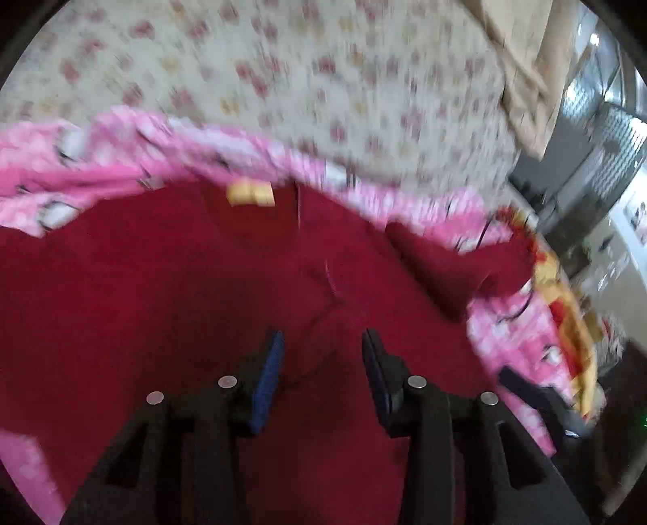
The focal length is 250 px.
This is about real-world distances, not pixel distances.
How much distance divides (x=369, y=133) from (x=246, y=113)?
0.566 ft

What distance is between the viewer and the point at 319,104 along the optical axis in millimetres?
265

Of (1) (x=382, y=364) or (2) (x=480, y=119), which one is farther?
(2) (x=480, y=119)

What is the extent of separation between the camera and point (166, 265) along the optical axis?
15.2 centimetres

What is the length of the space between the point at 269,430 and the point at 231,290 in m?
0.096

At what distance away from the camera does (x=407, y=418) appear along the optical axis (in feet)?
0.218

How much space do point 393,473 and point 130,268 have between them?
0.224 metres

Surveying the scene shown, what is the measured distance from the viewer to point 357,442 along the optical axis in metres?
0.124

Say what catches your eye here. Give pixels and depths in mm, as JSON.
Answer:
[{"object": "small yellow neck label", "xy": [251, 195], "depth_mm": 236}]

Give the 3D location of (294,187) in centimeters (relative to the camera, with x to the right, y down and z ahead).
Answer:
(-3.2, -9.3, 26.3)

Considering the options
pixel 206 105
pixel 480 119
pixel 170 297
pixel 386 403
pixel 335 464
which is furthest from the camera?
pixel 480 119

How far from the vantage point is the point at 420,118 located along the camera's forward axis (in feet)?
1.148

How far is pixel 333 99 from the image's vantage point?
27.2 cm

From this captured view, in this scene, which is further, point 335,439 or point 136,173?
point 136,173

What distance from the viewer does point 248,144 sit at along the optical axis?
0.218 metres

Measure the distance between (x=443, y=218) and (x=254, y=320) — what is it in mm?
367

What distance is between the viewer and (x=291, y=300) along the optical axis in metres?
0.180

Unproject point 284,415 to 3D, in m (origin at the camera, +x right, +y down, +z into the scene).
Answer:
(-0.022, 0.083, 0.125)
